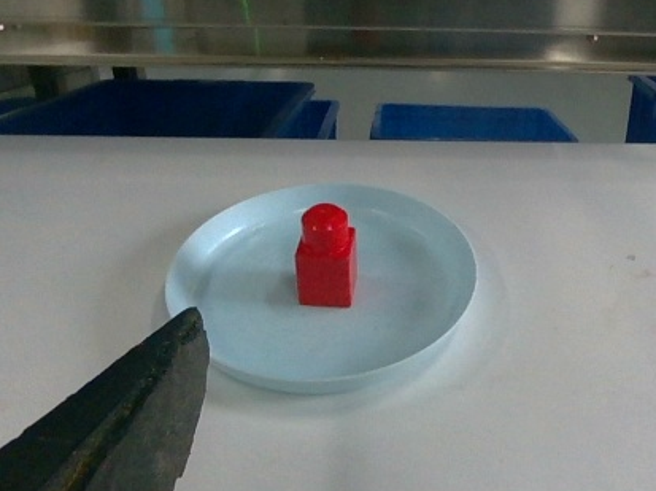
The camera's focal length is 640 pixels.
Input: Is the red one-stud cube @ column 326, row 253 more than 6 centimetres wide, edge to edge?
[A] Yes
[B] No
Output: [B]
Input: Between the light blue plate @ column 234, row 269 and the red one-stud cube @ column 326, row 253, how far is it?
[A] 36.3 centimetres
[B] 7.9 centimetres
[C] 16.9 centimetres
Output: [B]
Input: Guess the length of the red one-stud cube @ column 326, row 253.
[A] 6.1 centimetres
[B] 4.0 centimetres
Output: [A]
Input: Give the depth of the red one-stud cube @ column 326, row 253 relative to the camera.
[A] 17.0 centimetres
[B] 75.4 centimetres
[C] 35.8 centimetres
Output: [C]
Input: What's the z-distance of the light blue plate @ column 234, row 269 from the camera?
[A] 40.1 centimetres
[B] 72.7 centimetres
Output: [A]
